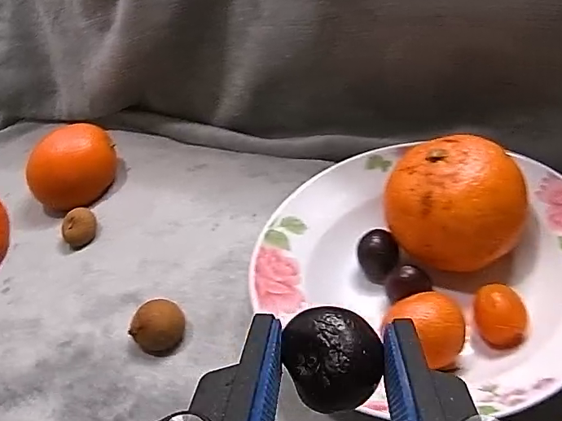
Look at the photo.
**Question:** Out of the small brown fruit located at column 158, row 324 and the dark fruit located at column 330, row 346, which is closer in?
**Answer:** dark fruit

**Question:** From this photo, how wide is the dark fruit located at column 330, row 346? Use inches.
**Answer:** 0.9

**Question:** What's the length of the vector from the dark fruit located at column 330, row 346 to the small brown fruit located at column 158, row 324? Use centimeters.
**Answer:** 15.0

